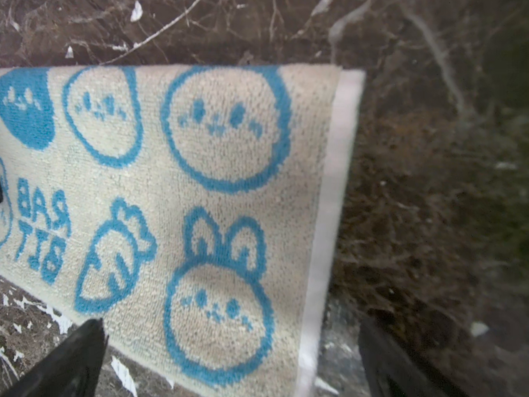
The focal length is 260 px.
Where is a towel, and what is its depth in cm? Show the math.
Position in the image: (171, 175)
Edge pixels: (144, 66), (147, 366)
Size in pixels = √((147 − 144)² + (366 − 66)²) = 300 px
Actual size ≈ 13.1 cm
Depth = focal length × actual size / size in pixels = 260 × 13.1 / 300 = 11.4 cm
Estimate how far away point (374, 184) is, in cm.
9.3
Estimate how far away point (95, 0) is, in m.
0.136
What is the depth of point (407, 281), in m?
0.093
